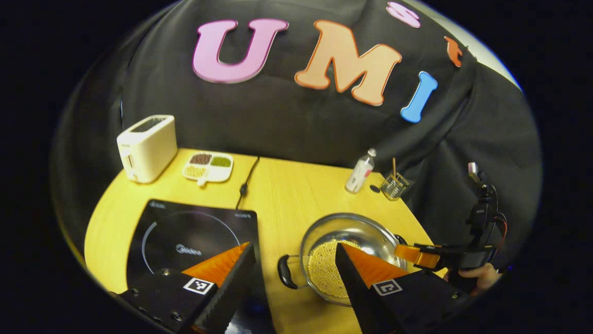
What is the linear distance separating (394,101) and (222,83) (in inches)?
24.02

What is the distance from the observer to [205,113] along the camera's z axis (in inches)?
18.91

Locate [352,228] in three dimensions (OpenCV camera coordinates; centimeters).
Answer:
(13.9, 17.1, 36.4)

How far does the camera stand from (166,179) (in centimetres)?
38.9

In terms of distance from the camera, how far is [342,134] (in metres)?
0.60

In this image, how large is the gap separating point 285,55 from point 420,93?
0.55 meters

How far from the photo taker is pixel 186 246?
0.21 m

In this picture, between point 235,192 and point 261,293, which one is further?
point 235,192

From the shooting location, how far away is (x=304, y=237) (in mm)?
284

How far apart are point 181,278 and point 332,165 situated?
0.69 metres

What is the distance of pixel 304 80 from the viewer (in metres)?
0.44

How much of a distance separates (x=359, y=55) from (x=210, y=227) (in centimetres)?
65.9

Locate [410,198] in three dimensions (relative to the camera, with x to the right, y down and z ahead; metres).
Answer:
(0.664, 0.197, 0.780)

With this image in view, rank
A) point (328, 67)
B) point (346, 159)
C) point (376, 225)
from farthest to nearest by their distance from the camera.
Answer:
1. point (346, 159)
2. point (328, 67)
3. point (376, 225)

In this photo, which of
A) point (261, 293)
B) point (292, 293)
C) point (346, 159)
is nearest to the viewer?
point (261, 293)

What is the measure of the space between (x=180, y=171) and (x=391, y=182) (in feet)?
2.57

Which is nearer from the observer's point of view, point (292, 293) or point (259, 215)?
point (292, 293)

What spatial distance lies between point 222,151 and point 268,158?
7.25 inches

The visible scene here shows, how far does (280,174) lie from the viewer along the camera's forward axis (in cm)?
56.9

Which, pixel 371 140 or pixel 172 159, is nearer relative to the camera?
pixel 172 159

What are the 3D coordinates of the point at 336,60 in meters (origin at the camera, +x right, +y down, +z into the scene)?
(0.120, -0.372, 0.396)

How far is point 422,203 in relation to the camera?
71.0cm

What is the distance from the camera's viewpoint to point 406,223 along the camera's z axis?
1.630 ft
